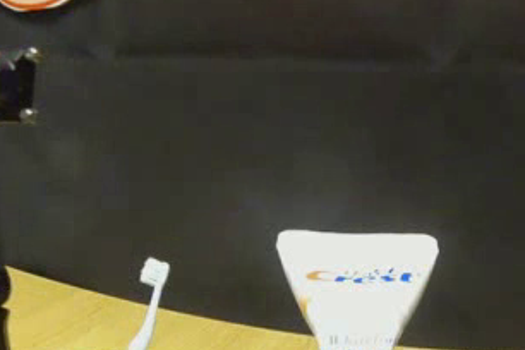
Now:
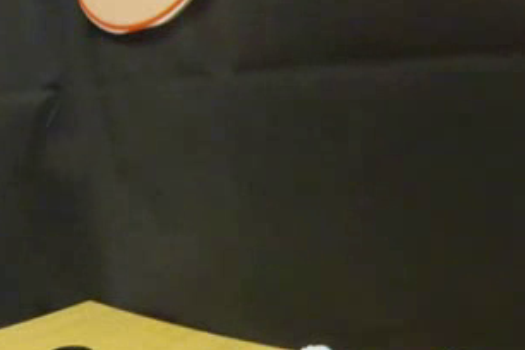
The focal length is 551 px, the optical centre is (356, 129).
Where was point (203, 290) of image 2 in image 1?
[82, 249]
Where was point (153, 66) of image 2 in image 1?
[47, 44]
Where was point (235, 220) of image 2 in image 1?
[111, 187]
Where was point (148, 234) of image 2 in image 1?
[35, 197]
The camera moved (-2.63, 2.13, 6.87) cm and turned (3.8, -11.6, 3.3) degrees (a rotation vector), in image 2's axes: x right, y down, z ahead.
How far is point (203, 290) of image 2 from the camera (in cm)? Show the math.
In image 1: (82, 249)
Lens distortion: too large to triangulate
Depth ~ 52.4 cm
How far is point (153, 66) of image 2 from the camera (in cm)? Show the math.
In image 1: (47, 44)
Lens distortion: too large to triangulate
Depth ~ 51.0 cm
